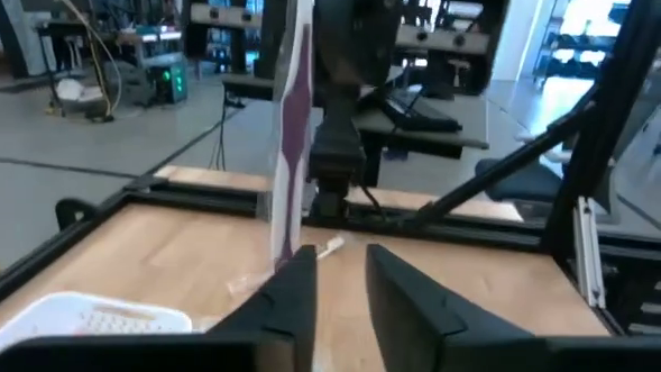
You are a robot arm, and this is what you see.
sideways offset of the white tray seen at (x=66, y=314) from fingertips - left 0.225 m
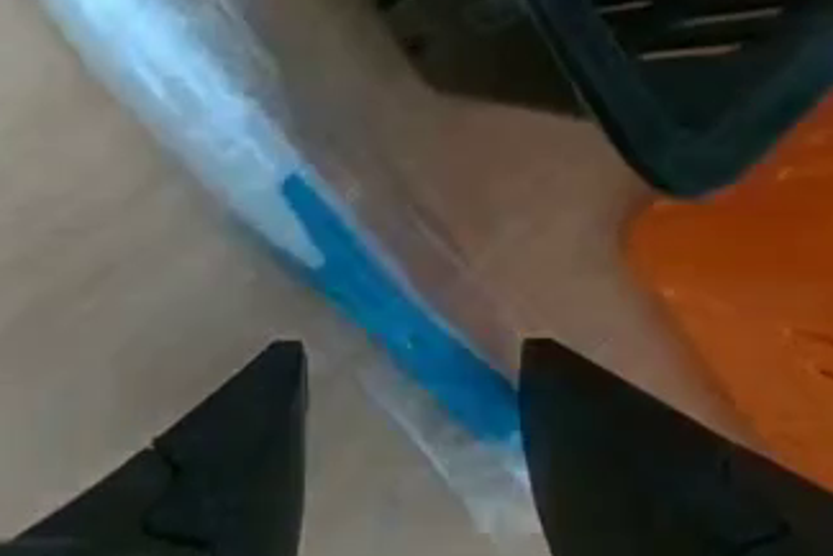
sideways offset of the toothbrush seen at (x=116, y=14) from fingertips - left 0.038 m
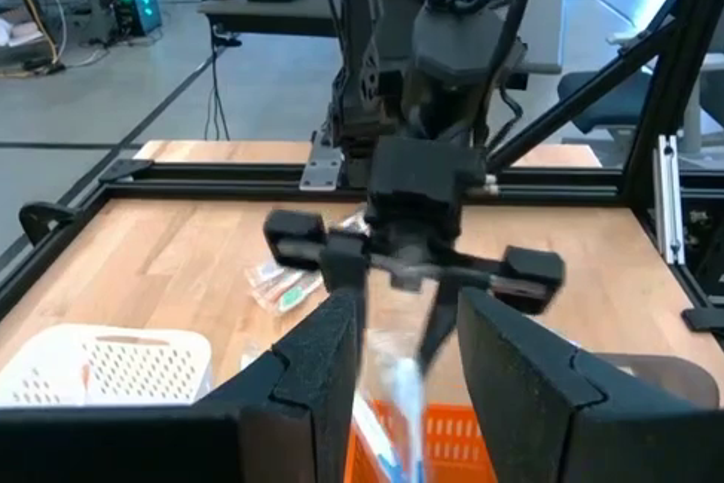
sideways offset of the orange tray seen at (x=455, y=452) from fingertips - right 0.061 m
